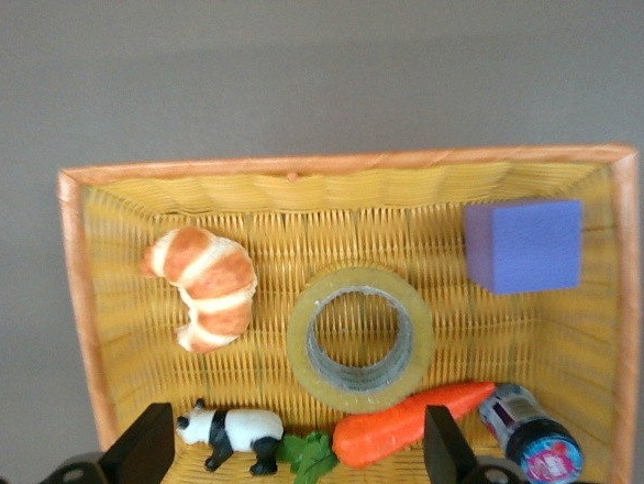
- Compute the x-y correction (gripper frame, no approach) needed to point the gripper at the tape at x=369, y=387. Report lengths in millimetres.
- It's 45 mm to the right and 45 mm down in the gripper's frame.
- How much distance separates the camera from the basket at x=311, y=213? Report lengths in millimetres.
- Estimated at 352 mm.
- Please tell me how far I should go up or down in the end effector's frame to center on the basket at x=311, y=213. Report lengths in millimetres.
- Shift 90 mm up to line up.
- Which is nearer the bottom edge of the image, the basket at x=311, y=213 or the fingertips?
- The fingertips are nearer the bottom of the image than the basket at x=311, y=213.
